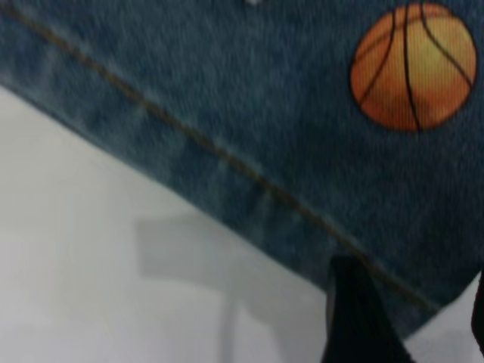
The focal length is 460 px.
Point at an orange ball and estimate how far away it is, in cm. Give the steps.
Location: (414, 65)
Endpoints: (372, 26), (457, 111)
Size in the image = sqrt((457 - 372)^2 + (111 - 26)^2) = 120 px
Actual size ≈ 2.9 cm
Depth = focal length * actual size / size in the image = 460 * 2.9 / 120 = 11.1 cm
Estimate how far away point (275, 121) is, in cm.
11.6
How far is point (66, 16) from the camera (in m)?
0.108
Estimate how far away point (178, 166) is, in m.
0.123
